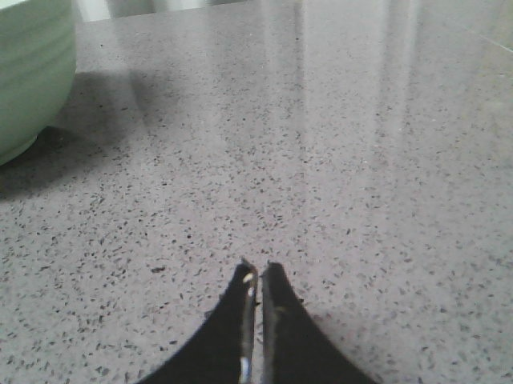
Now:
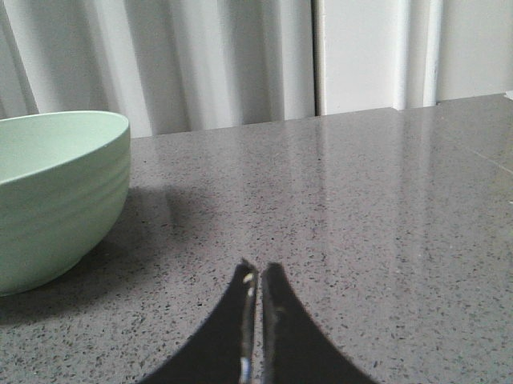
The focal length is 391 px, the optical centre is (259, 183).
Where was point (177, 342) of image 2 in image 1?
[140, 219]
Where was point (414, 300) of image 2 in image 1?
[391, 171]
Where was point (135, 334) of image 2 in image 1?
[94, 213]
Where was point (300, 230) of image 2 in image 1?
[273, 110]
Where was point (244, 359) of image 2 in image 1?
on the gripper
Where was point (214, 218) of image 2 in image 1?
[180, 100]
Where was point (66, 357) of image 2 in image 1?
[18, 238]
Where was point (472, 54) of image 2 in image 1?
out of view
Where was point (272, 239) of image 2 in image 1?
[244, 120]
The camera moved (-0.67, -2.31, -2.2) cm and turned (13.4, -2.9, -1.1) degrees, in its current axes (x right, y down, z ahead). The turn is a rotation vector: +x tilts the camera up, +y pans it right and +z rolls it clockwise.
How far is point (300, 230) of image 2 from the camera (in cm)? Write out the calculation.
In image 1: (273, 110)
Lens distortion: small
With the camera's turn undone = (273, 110) rotated by (-13.4, 2.9, 1.1) degrees = (293, 203)
Shift in y = 203 - 230 = -27 px
Pixels from centre = 203 - 183 = 20 px
Depth = (focal length · move down - pixels from centre · move ahead) / shift = (391 · (-2.31) - 20 · (-2.2)) / (-27) = (-903.21 - (-44)) / (-27) = -859.21 / (-27) = 31.8 cm
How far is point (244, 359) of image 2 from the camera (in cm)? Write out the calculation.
In image 1: it moves with the camera, so can't triangulate
Depth by eye ≈ 6.8 cm
